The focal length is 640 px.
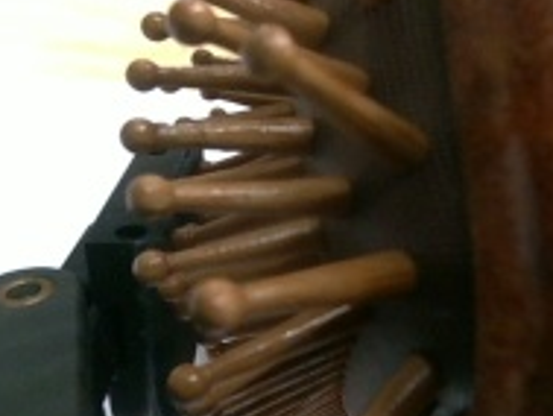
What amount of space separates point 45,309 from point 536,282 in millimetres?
57

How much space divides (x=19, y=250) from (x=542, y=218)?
0.666 feet

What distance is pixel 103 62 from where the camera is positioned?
1.078 ft

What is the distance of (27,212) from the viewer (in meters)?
0.233

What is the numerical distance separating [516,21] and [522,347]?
2.8 centimetres

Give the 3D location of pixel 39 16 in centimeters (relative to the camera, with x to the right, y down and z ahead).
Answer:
(-11.7, -9.5, 32.8)

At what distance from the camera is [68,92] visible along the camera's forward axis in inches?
11.07

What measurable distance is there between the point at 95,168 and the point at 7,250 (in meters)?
0.055

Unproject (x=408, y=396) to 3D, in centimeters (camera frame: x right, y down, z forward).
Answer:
(1.5, 2.1, 7.0)

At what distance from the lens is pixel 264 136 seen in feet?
0.278

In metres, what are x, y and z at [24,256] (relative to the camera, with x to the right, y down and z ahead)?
(-0.086, 0.017, 0.222)

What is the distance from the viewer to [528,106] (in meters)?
0.052

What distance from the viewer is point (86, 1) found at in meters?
0.353

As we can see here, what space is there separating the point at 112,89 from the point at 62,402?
0.818 feet

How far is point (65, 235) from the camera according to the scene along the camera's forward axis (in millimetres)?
235

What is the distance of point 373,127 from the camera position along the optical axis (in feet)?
0.231

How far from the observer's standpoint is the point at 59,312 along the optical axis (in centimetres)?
7.8
